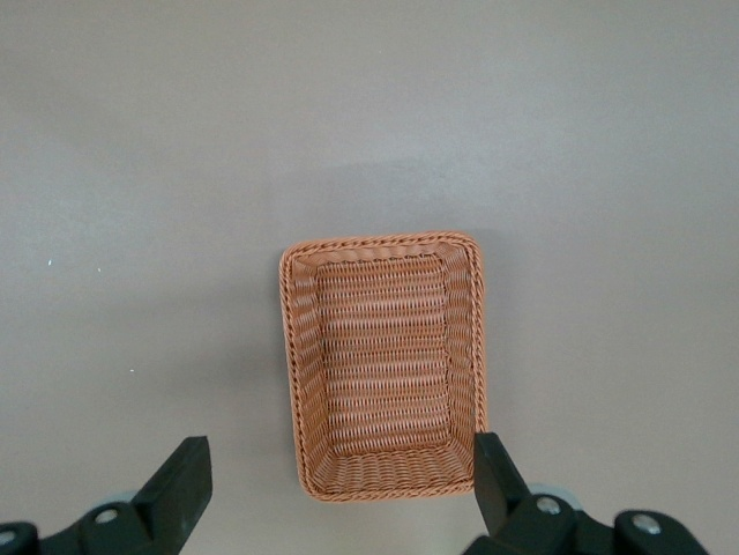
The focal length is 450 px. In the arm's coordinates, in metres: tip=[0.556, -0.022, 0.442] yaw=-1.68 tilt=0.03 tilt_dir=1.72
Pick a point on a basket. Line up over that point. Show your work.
Basket: pixel (383, 311)
Spot straight below the gripper: (371, 283)
Offset right in the image ≈ 0.015 m
Offset up in the image ≈ -0.039 m
Image right, in the arm's axes = (cos(yaw), sin(yaw)) = (cos(-1.68), sin(-1.68)) = (-0.109, -0.994)
Image up, in the arm's axes = (-sin(yaw), cos(yaw)) = (0.994, -0.109)
Move = offset right * image right + offset up * image up = 0.015 * (-0.109, -0.994) + (-0.039) * (0.994, -0.109) = (-0.040, -0.011) m
New position = tip + move = (0.556, -0.022) + (-0.040, -0.011) = (0.516, -0.033) m
Length of the move = sqrt((-0.040)^2 + (-0.011)^2) = 0.041 m
Lined up before the move (within 0.02 m)? 0.041 >= 0.02, so no
